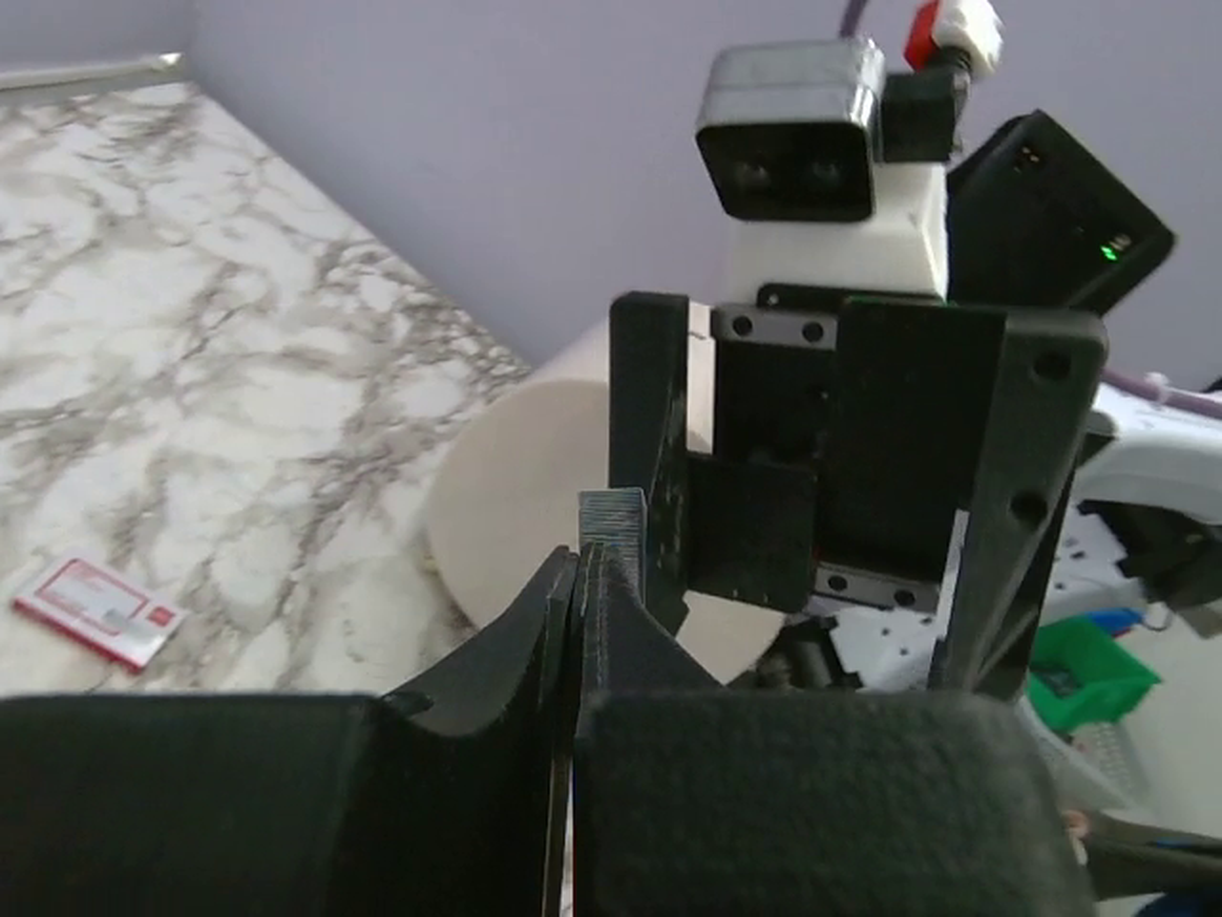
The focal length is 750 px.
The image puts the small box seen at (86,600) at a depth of 38 cm.
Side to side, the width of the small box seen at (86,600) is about 4 cm.
